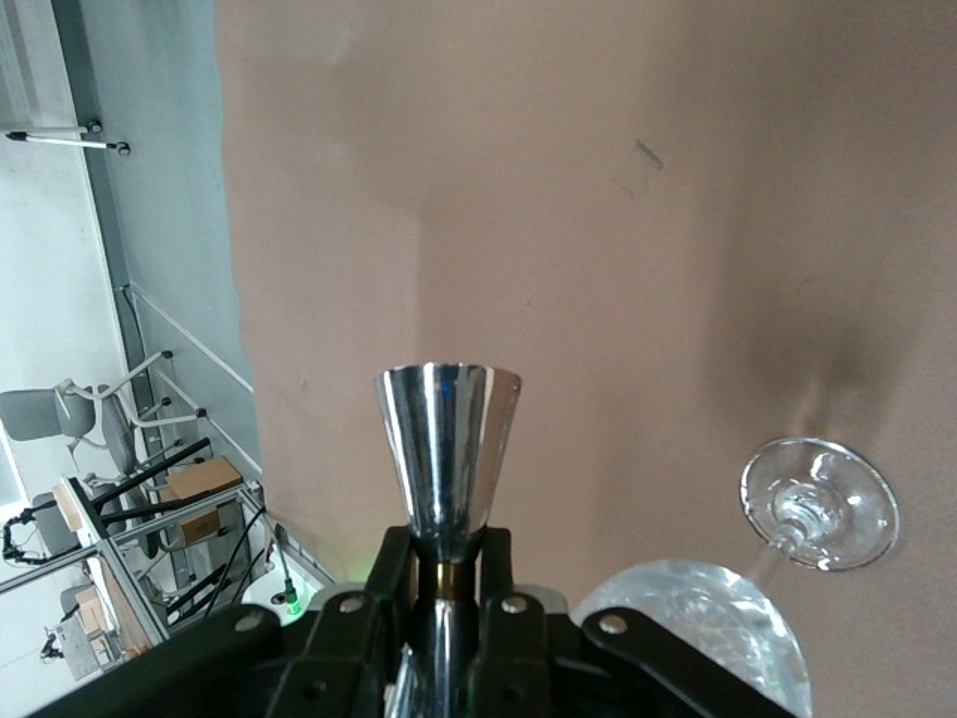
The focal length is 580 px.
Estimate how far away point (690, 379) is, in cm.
30.9
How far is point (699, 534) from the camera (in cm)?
33.2
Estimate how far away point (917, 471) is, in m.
0.245
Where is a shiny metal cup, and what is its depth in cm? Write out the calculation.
Location: (446, 412)
Endpoints: (448, 365), (448, 561)
Size in pixels = 561 - 365 = 196 px
Actual size: about 4.8 cm
Distance = focal length * actual size / size in pixels = 580 * 4.8 / 196 = 14.2 cm
